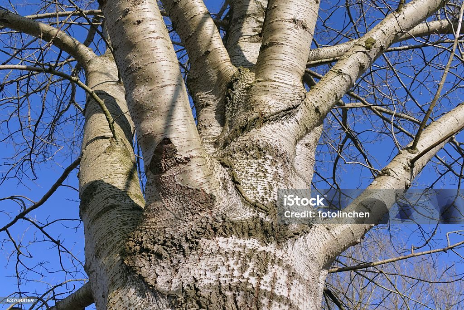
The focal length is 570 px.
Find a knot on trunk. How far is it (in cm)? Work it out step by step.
Location: (166, 157)
Edges: (149, 169), (176, 149)
Apparent span = √((176 − 149)² + (169 − 149)²) = 34 px
True span ≈ 13.0 cm
Distance = focal length × true span / apparent span = 570 × 13.0 / 34 = 217.9 cm
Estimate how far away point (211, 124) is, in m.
2.650
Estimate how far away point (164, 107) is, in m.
2.175
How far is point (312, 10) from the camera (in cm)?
285.2
